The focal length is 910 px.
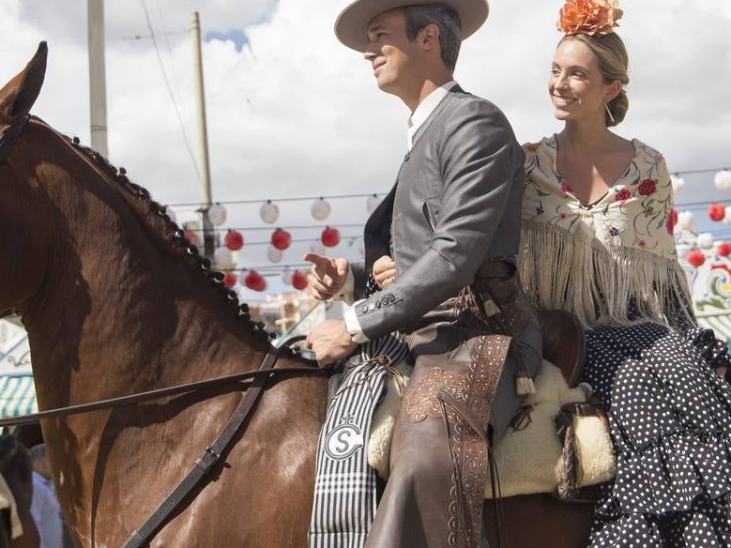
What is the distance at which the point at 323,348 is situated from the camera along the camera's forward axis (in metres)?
2.65

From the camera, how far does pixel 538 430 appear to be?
105 inches

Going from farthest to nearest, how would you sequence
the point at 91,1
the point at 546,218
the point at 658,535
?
the point at 91,1, the point at 546,218, the point at 658,535

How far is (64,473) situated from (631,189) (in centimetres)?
201

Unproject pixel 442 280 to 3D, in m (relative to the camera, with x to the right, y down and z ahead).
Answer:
(0.21, 0.02, 2.42)

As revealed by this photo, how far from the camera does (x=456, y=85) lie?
2.86 meters

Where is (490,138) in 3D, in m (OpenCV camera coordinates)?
(0.36, -0.39, 2.57)

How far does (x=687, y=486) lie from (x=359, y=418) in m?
0.99

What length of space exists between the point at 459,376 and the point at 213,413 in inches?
28.3

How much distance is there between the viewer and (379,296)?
2.50 meters

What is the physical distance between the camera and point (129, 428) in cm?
265

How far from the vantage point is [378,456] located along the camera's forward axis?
7.92 feet

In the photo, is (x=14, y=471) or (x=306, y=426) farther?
(x=14, y=471)

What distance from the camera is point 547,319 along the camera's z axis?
9.80 ft

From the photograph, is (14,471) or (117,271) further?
(14,471)

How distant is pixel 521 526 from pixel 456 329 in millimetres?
610

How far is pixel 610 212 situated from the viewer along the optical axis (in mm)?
3048

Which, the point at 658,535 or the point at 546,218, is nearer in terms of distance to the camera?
the point at 658,535

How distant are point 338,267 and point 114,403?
851 mm

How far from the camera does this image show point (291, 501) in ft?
8.08

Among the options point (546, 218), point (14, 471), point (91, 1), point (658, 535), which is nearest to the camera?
point (658, 535)

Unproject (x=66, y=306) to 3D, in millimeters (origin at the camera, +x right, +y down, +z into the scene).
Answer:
(-855, 91, 2708)

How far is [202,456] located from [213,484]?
0.09 m
